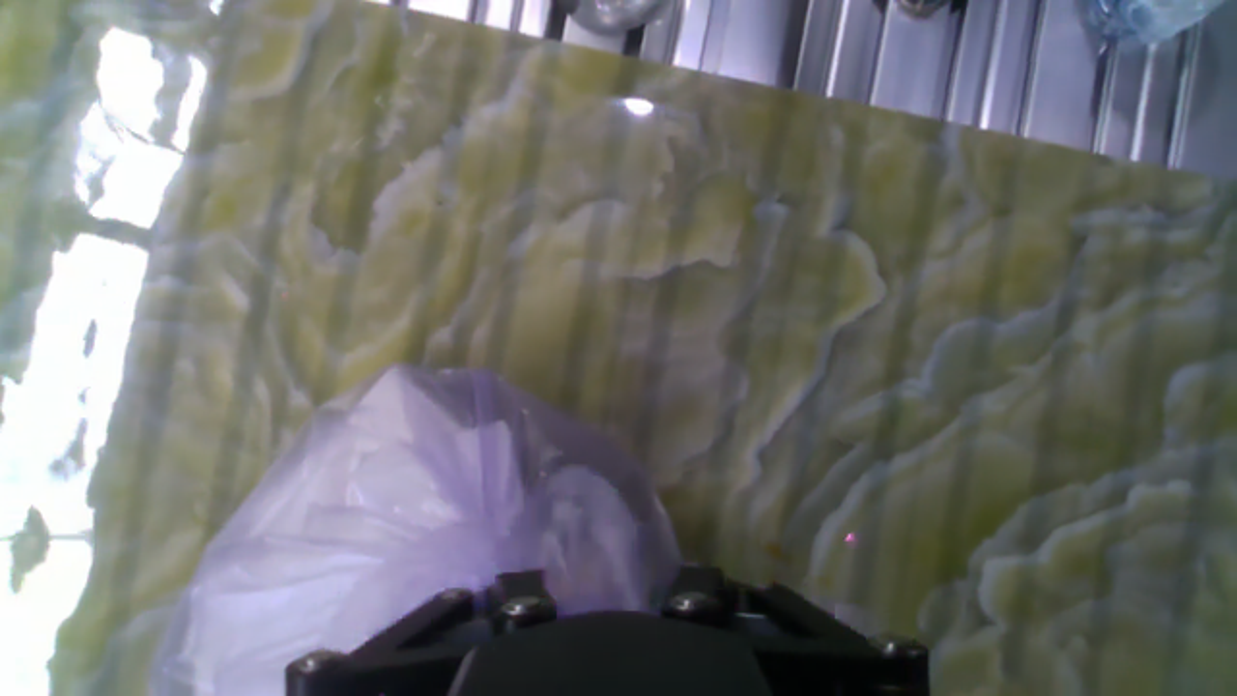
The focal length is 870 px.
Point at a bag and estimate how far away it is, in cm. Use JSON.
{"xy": [439, 486], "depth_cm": 35.1}
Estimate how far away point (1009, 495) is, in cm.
44.1
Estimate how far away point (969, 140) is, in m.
0.448
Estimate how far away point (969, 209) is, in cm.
44.6
